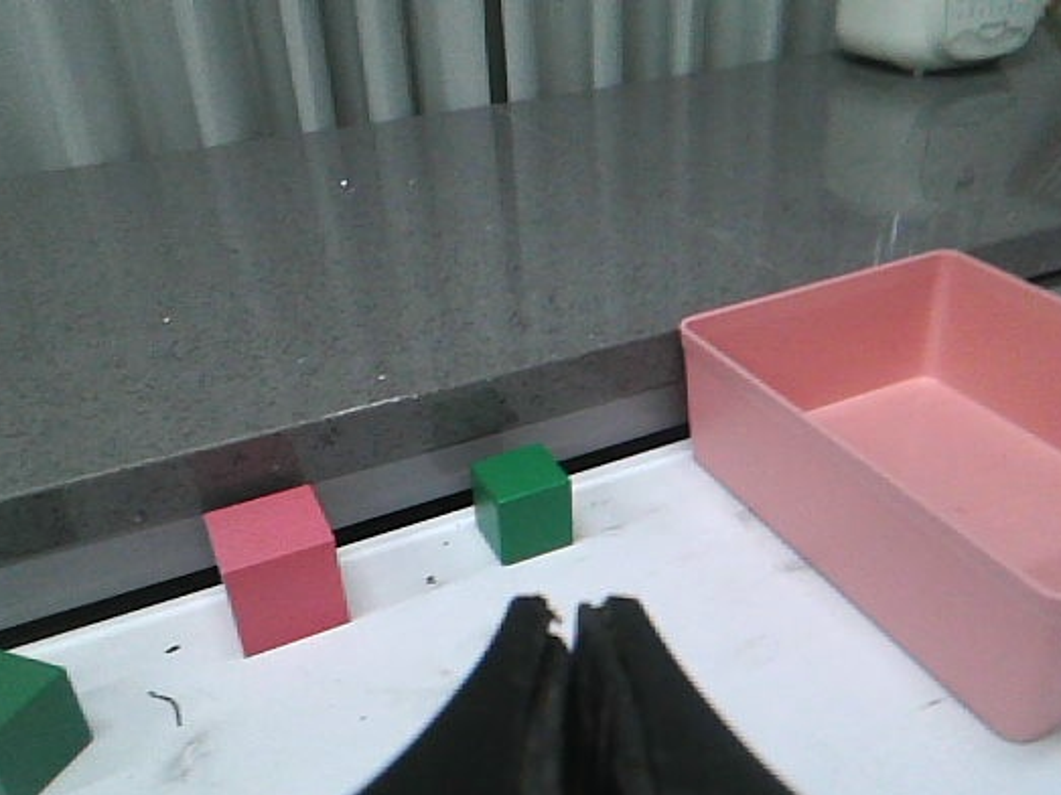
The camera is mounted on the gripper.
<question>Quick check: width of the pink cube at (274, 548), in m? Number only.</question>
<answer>0.057</answer>
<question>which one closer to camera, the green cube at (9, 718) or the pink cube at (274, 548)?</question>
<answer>green cube</answer>
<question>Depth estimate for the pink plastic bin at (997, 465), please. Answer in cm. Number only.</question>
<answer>68.2</answer>
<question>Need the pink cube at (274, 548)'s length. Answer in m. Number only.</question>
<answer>0.081</answer>
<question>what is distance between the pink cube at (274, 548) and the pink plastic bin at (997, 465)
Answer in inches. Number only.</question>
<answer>18.6</answer>
